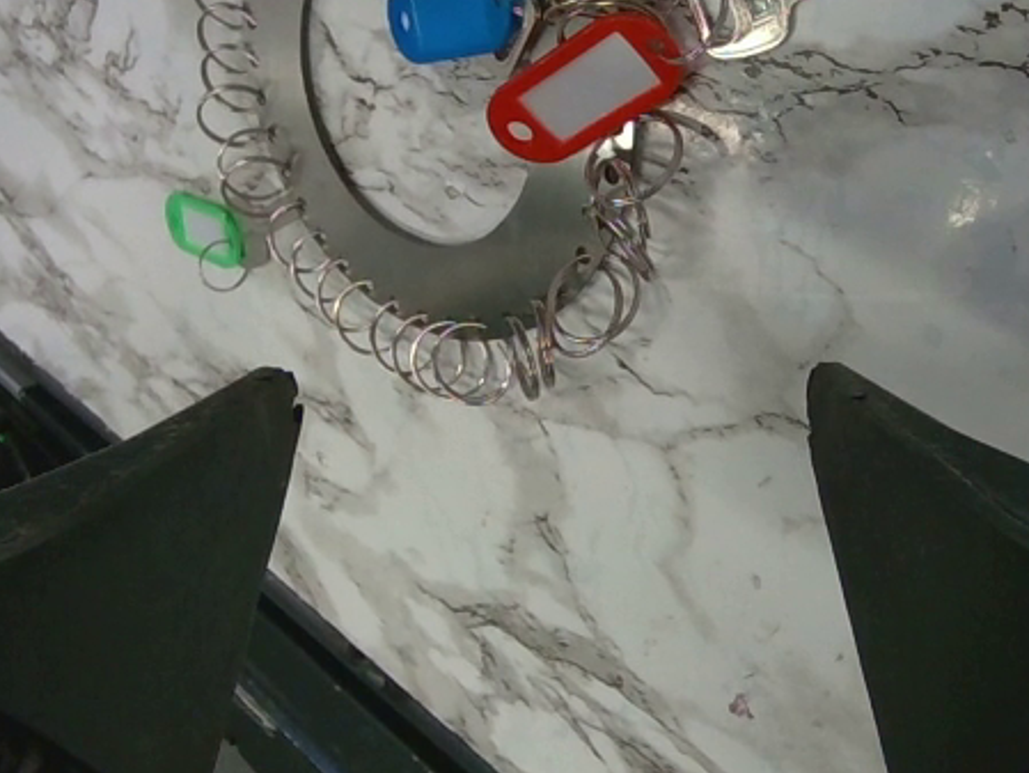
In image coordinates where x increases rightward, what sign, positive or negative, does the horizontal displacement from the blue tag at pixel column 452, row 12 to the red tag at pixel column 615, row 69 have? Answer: Positive
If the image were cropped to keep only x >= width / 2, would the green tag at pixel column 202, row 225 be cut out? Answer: Yes
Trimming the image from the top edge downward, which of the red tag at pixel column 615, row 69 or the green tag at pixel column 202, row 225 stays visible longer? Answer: The green tag
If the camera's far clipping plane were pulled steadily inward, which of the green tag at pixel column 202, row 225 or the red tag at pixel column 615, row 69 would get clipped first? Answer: The green tag
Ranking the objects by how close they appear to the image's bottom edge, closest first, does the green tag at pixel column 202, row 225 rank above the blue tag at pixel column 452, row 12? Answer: Yes
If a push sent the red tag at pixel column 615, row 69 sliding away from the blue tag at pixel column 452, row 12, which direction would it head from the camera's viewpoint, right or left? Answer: Right
